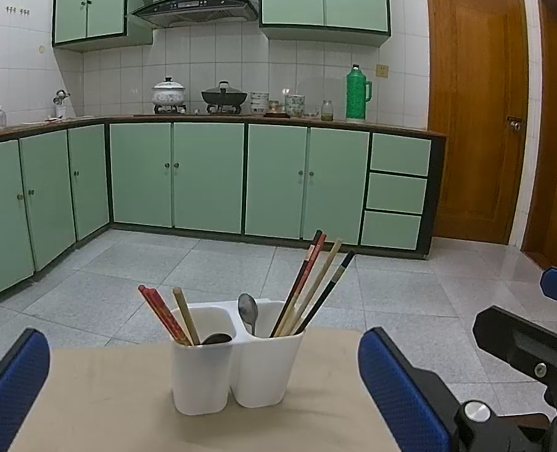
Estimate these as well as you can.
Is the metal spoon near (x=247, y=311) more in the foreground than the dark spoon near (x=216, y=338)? No
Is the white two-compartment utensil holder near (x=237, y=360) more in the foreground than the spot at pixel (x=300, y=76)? Yes
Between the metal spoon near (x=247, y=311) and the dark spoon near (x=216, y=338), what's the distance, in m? It's about 0.075 m.
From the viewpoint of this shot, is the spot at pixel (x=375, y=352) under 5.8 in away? Yes
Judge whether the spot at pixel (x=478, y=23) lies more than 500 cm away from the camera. No
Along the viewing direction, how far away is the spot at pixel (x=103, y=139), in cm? The depth is 228.4 cm.
